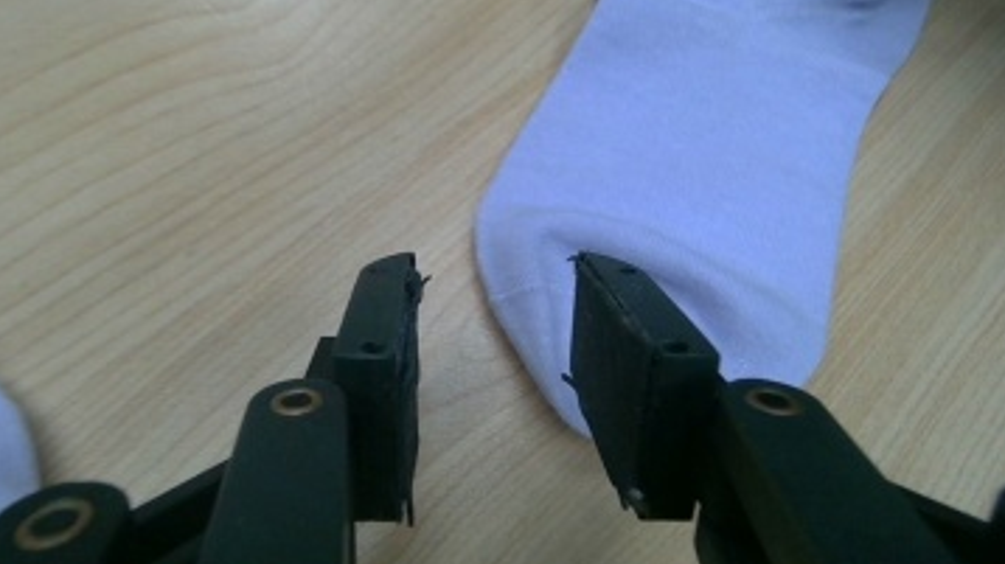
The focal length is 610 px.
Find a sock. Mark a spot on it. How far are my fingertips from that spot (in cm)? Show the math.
Where the fingertips would meet: pixel (484, 310), depth ≈ 11.4 cm
Sock: pixel (675, 172), depth ≈ 15.4 cm
Forward = object depth − fingertip depth = 15.4 − 11.4 = 4.0 cm
Right of the fingertips ≈ 5.2 cm
Down from the fingertips ≈ -3.2 cm
Distance = √(forward² + right² + down²) = √(4.0² + 5.2² + (-3.2)²) = 7.3 cm
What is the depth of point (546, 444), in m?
0.124
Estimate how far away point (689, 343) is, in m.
0.072
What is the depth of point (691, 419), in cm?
7.1
